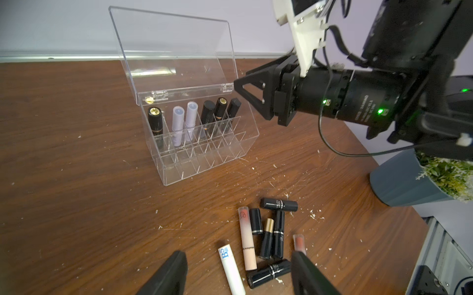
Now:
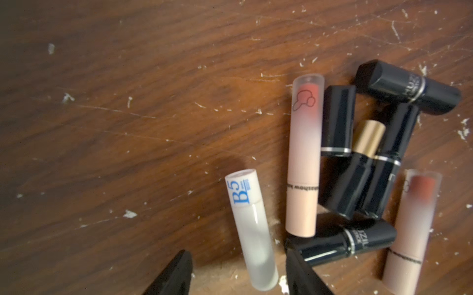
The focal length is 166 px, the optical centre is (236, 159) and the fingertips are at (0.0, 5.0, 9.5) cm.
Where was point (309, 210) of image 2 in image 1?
[252, 257]
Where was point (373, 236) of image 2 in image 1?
[281, 266]
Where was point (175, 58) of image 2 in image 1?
[196, 207]
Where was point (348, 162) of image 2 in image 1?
[263, 235]
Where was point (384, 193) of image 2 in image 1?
[280, 246]
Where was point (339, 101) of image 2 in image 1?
[254, 213]
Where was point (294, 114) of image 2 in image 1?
[240, 220]
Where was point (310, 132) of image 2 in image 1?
[246, 226]
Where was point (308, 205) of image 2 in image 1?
[251, 255]
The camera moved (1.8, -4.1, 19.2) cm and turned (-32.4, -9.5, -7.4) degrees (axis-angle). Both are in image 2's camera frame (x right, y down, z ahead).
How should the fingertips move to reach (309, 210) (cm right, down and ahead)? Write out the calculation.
In image 1: (252, 257)
Lens distortion: small, but non-square pixels can throw off triangulation
Depth by eye ≈ 10.2 cm
Right of the camera ≈ 4.5 cm
Down from the camera ≈ 2.9 cm
Offset = (right, down, depth) - fingertips = (4.5, 2.9, 10.2) - (0.0, 5.0, 9.5) = (4.5, -2.1, 0.7) cm
Between the fingers? no
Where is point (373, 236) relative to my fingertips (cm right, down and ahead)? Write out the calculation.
In image 1: (281, 266)
Lens distortion: small
With the camera's turn undone = (281, 266) rotated by (32.4, 9.5, 7.4) degrees = (295, 168)
Parallax in x = 295 - 373 = -78 px
Pixels from centre = 295 - 236 = 59 px
Depth = (focal length · move right - pixels from centre · move ahead) / parallax = (166 · 1.8 - 59 · 19.2) / (-78) = (298.8 - 1132.8) / (-78) = -834 / (-78) = 10.7 cm
Right of the camera ≈ 8.8 cm
Down from the camera ≈ 4.6 cm
Offset = (right, down, depth) - fingertips = (8.8, 4.6, 10.7) - (0.0, 5.0, 9.5) = (8.8, -0.4, 1.2) cm
Between the fingers? no
